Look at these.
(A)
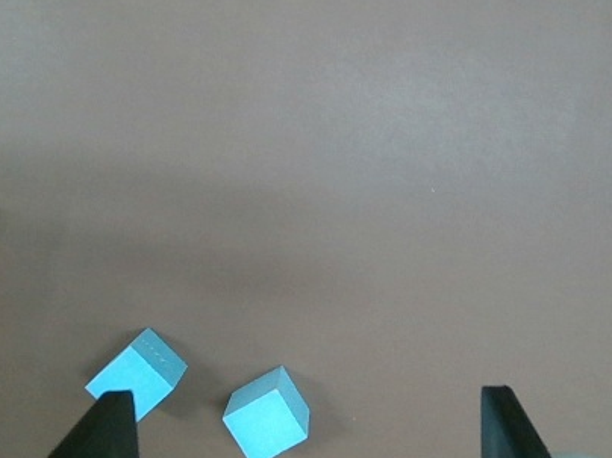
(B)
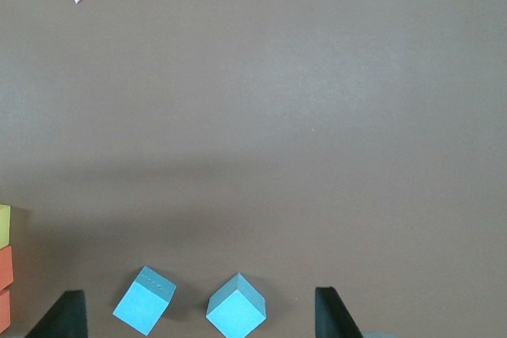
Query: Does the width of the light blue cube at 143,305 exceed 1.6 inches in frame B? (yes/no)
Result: yes
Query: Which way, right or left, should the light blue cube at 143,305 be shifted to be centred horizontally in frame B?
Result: right
